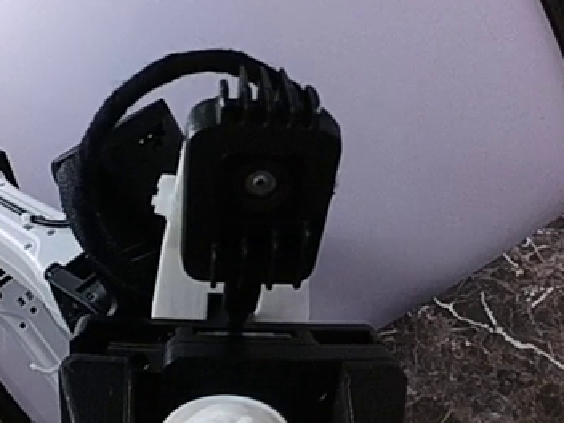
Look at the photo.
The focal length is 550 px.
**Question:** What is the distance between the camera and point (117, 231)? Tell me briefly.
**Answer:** Estimated at 218 mm.

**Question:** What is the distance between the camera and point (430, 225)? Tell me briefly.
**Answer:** Estimated at 759 mm.

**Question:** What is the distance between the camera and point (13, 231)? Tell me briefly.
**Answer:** Estimated at 340 mm.

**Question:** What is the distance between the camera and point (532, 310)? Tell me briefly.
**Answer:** Estimated at 605 mm.

